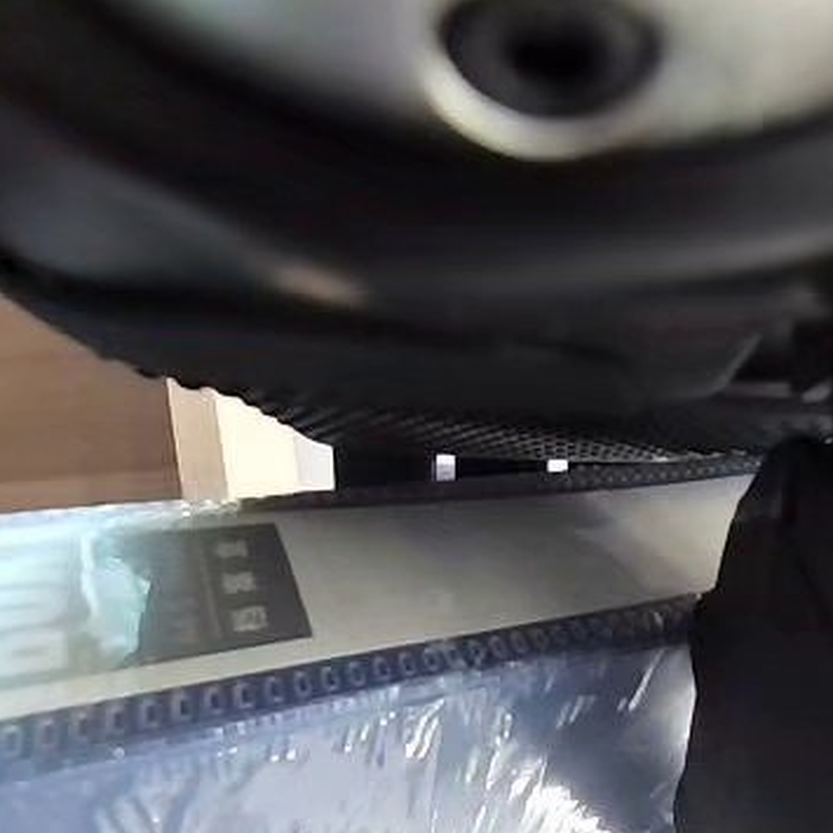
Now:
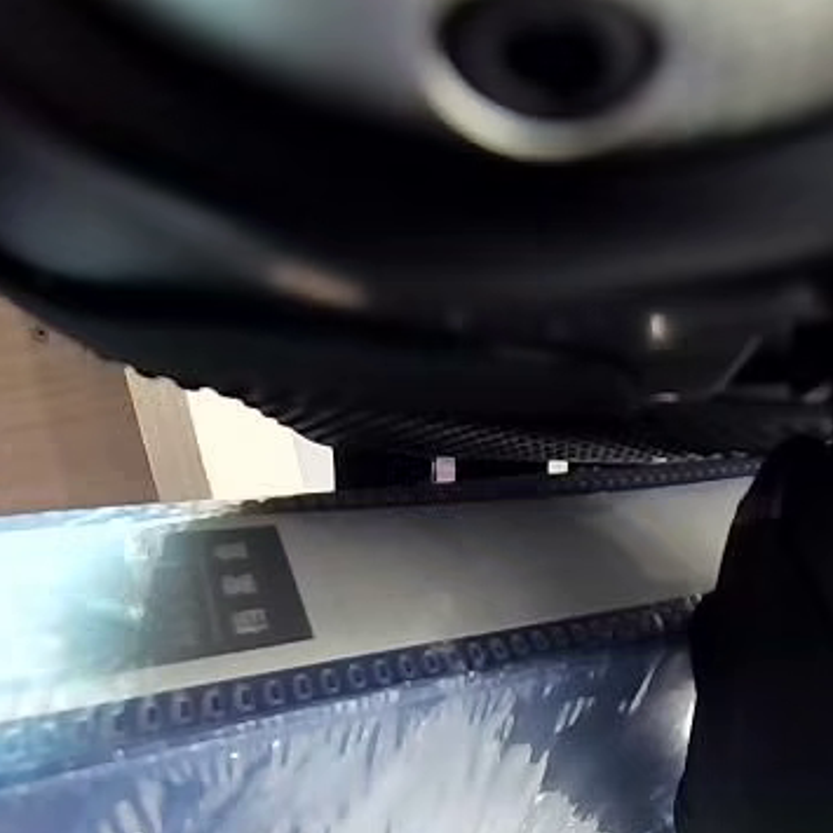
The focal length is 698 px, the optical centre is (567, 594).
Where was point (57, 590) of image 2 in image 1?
moved
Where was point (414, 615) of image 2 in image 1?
moved
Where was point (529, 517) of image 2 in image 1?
on the gripper
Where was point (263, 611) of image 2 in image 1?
on the gripper
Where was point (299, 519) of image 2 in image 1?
on the gripper
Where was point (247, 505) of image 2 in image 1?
on the gripper
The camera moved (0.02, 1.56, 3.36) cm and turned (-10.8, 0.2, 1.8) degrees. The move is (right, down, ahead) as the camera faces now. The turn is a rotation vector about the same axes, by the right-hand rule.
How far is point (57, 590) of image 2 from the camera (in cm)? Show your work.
In image 1: it moved, so can't triangulate
Depth by eye ≈ 7.3 cm
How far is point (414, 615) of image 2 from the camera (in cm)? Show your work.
In image 1: it moved, so can't triangulate
Depth by eye ≈ 7.8 cm
